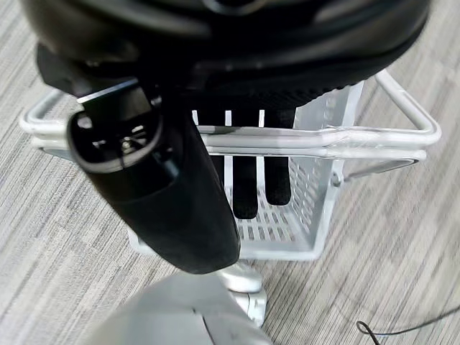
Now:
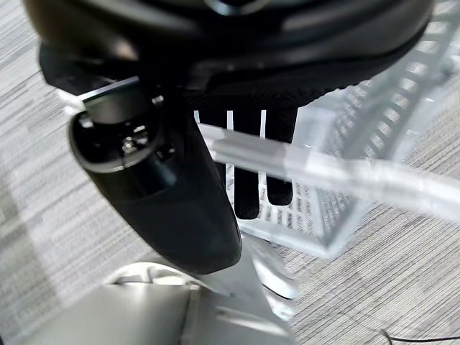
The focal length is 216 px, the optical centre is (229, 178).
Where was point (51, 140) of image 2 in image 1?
out of view
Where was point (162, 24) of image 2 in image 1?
on the gripper
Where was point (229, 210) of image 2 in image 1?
on the gripper
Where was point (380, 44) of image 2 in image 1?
on the gripper
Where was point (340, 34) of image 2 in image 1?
on the gripper
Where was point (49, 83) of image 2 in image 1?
on the gripper
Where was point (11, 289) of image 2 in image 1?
out of view
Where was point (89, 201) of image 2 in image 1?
[24, 302]
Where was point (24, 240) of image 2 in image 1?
out of view
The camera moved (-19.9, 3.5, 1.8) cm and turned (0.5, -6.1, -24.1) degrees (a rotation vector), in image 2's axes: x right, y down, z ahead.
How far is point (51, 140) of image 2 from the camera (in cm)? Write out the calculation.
Same point in image 1: out of view, so can't triangulate
Depth by eye ≈ 73.4 cm
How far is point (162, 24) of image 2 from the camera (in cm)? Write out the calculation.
Same point in image 1: it moves with the camera, so can't triangulate
Depth by eye ≈ 4.4 cm
